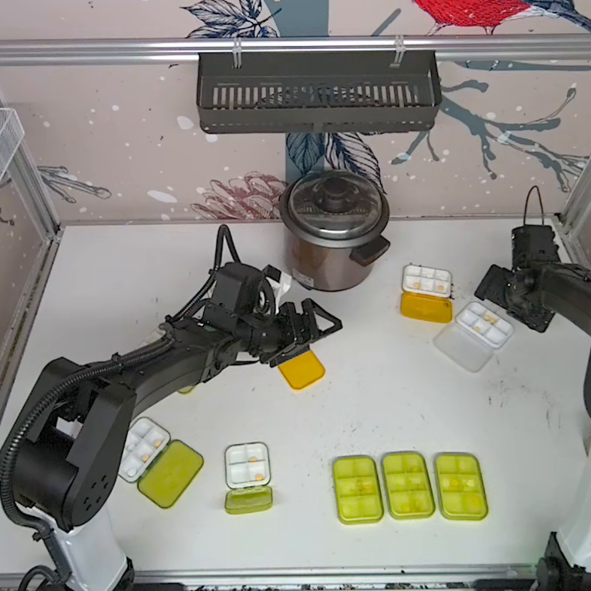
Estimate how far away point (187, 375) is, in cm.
64.4
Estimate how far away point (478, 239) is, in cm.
121.0
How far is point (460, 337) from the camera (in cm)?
103.8
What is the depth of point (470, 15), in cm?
93.5
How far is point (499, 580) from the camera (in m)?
0.77
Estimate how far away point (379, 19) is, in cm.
94.7
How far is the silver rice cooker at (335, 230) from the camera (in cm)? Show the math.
Edge pixels: (335, 169), (335, 292)
Real span ~ 24.9 cm
Span in pixels = 292 - 169 = 123 px
Focal length ~ 550 px
Depth = focal length * real span / span in pixels = 550 * 24.9 / 123 = 111.3 cm
